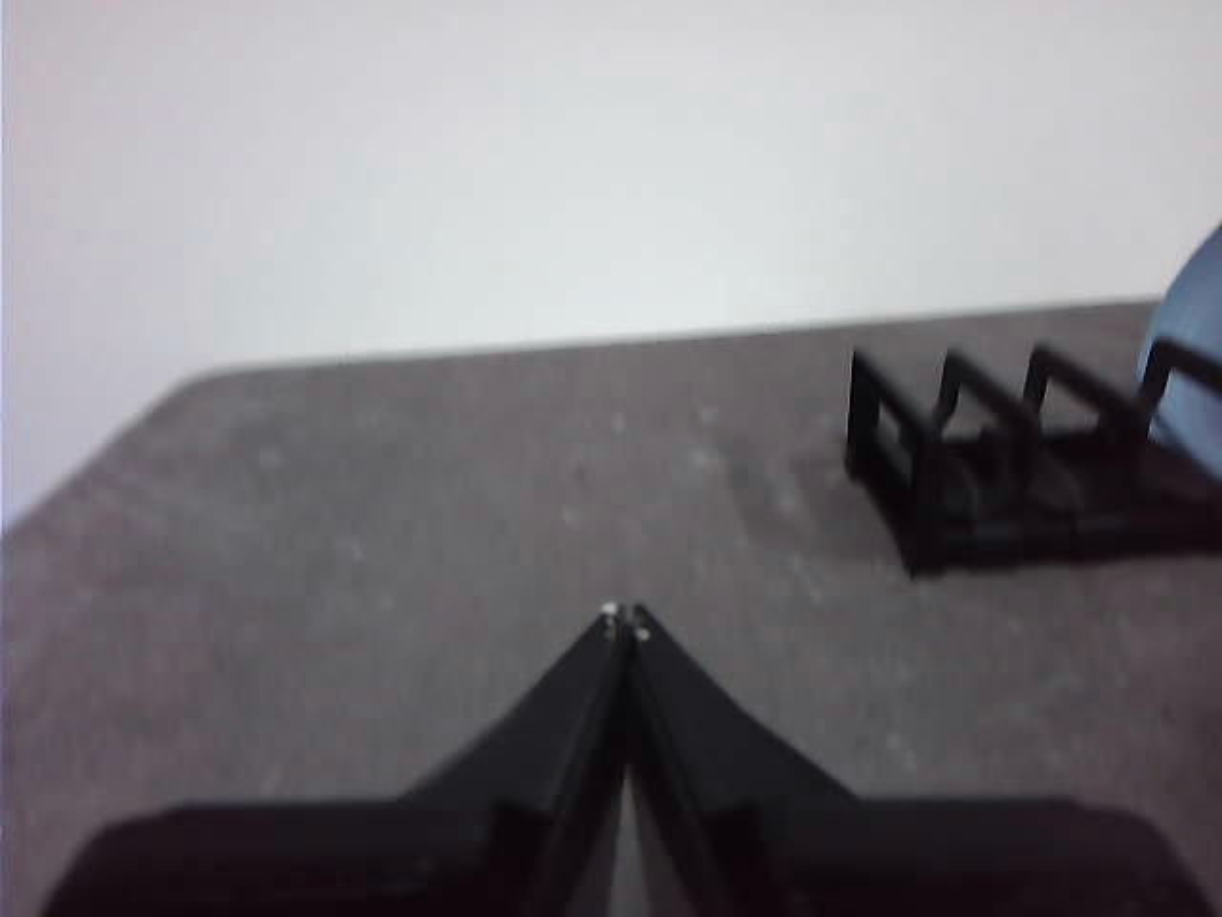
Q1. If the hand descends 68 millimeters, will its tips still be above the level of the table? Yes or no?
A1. Yes

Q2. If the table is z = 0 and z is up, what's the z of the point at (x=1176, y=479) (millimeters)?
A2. 24 millimeters

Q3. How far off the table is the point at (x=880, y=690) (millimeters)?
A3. 0 millimeters

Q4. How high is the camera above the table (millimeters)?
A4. 246 millimeters

